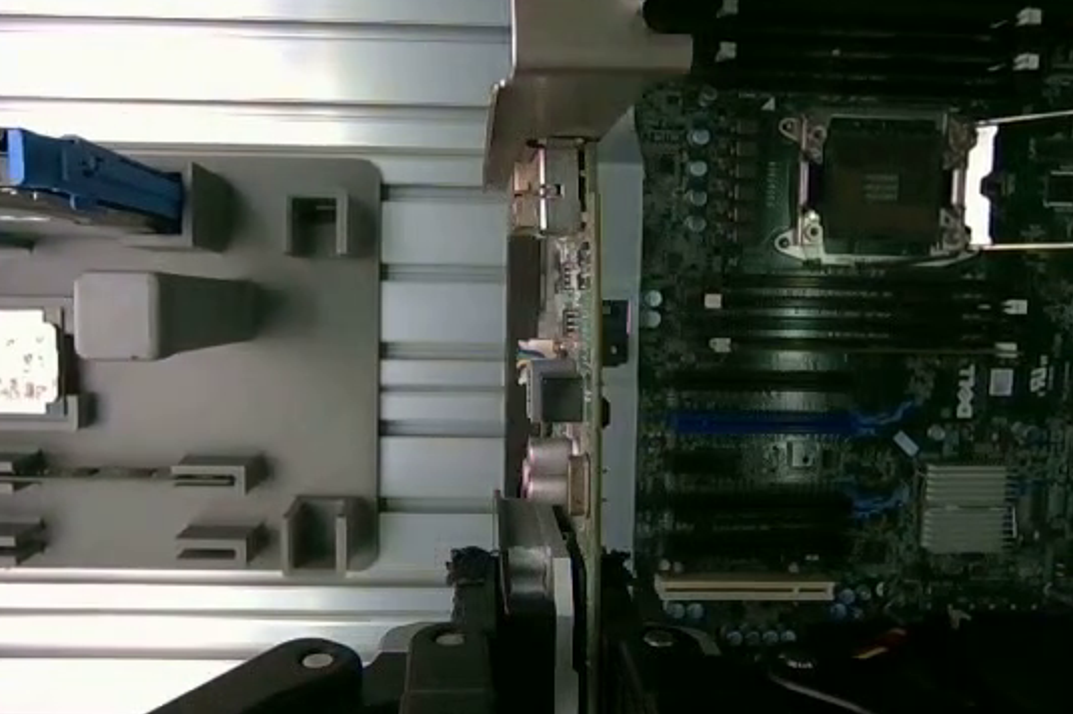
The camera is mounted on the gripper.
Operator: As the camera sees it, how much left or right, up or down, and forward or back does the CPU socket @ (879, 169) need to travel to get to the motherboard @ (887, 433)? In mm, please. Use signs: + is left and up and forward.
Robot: -9, -129, +11
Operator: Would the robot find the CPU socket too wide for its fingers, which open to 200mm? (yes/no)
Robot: no
